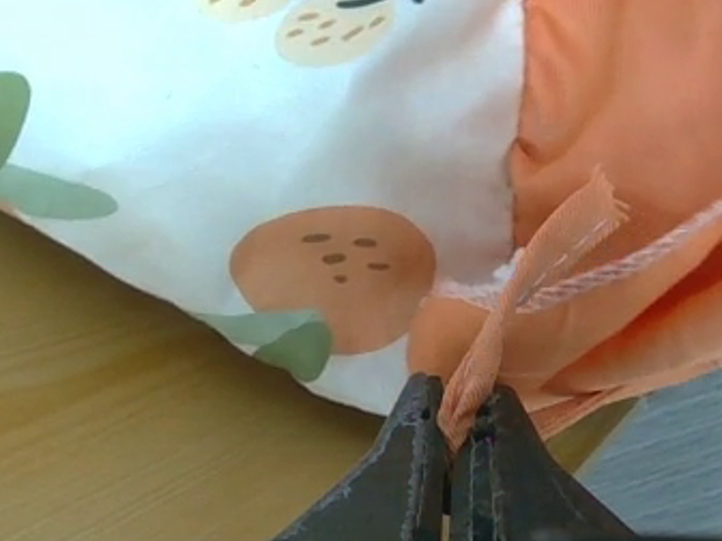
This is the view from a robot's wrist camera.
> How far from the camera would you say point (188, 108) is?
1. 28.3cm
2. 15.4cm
2. 15.4cm
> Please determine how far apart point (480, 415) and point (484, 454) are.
1.6cm
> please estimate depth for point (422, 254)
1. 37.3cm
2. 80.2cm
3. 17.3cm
3. 17.3cm
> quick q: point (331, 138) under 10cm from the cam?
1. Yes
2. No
2. No
